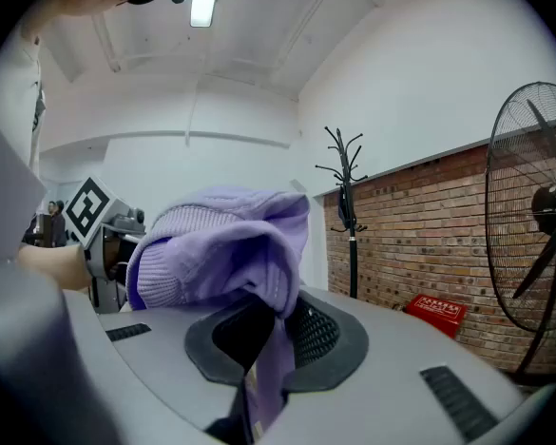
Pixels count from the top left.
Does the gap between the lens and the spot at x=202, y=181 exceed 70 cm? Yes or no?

Yes

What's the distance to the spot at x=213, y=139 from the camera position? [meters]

1.314 m

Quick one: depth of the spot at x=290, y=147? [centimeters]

159.7 cm

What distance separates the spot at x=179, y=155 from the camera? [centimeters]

119.2 cm

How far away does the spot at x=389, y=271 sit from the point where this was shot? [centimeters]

91.0 cm

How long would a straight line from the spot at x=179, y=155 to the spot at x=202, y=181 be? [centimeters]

37.9 cm

